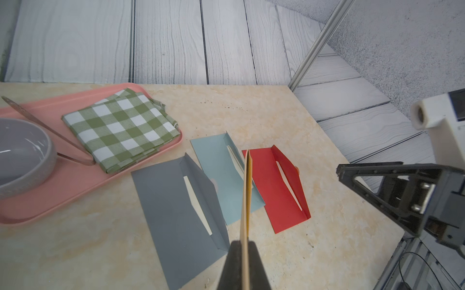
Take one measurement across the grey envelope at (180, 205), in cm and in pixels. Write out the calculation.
True size ≈ 21.1 cm
Edge pixels: (166, 162), (202, 270)
Size in pixels = √((202 - 166)² + (270 - 162)²) = 114 px
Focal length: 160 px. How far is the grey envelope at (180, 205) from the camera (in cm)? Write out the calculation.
Distance = focal length × true size / size in pixels = 160 × 21.1 / 114 = 29.6 cm
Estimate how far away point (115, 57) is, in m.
0.40
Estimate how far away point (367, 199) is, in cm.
17.5
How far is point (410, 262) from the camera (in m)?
0.46
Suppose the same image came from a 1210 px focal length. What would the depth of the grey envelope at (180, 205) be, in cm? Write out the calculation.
Distance = focal length × true size / size in pixels = 1210 × 21.1 / 114 = 224.0 cm
